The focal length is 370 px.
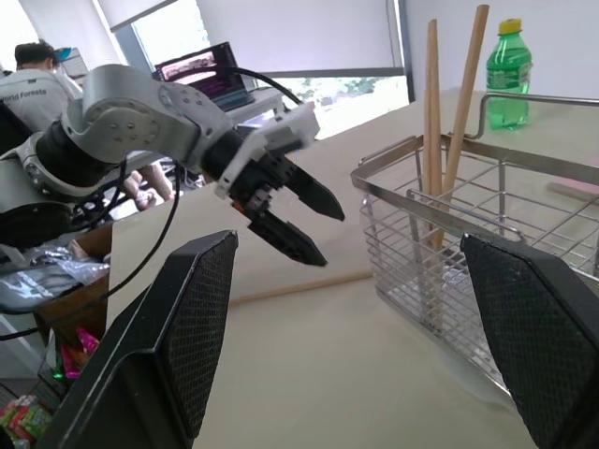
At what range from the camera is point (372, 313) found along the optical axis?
0.345 metres

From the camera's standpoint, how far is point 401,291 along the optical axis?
1.132 feet

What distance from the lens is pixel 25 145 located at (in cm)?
32.1

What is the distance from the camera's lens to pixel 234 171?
0.990 ft

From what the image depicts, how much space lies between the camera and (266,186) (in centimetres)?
30.9

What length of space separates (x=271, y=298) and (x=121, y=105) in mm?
233

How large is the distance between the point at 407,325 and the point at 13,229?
0.358m

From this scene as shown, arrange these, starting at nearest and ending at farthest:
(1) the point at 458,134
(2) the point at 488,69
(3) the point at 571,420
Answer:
(3) the point at 571,420 < (1) the point at 458,134 < (2) the point at 488,69

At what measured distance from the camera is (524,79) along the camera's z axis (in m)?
0.592

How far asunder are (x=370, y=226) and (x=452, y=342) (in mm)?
111

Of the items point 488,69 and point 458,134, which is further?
point 488,69

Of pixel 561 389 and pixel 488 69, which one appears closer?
pixel 561 389

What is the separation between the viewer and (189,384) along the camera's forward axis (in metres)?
0.066

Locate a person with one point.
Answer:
(33, 70)

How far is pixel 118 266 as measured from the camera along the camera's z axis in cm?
54.5

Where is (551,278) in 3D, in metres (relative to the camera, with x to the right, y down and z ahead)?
(0.048, 0.010, 0.068)

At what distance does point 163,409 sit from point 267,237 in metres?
0.265

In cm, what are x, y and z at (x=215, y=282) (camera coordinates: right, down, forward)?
(-1.8, 1.3, 8.2)
